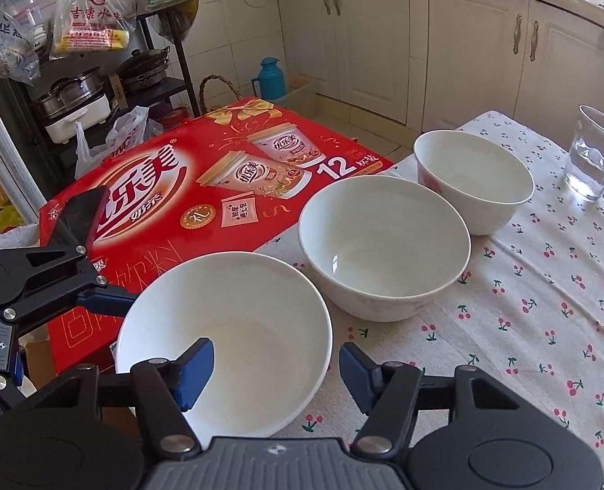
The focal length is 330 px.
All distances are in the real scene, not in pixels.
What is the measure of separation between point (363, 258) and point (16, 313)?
23.2 cm

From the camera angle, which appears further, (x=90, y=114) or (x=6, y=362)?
(x=90, y=114)

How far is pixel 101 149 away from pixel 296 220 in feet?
2.819

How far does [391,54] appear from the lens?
119.5 centimetres

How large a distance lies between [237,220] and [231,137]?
0.624 feet

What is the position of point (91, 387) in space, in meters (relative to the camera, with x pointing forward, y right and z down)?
(0.068, -0.054, 0.036)

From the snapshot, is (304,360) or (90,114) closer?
(304,360)

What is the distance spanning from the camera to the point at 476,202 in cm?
21.5

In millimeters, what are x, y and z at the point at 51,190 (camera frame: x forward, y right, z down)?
(992, -935, -227)

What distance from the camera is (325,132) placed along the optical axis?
0.453m

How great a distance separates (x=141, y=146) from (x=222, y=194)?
0.708ft

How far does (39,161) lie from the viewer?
89.7 cm

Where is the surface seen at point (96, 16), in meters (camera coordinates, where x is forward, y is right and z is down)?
(0.689, -0.593, -0.711)

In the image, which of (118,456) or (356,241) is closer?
(118,456)

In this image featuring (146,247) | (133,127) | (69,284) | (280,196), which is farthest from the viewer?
(133,127)

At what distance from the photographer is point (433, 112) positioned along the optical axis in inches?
47.96

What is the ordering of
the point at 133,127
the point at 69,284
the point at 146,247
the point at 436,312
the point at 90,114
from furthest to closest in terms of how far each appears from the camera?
the point at 90,114 > the point at 133,127 > the point at 146,247 > the point at 436,312 > the point at 69,284

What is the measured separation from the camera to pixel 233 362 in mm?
168

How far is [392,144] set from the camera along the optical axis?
146.4 centimetres

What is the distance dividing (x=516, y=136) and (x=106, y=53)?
141.8cm

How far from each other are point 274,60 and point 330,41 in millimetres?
286

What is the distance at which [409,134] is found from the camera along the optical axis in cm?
137.7

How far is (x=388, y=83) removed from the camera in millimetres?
1303
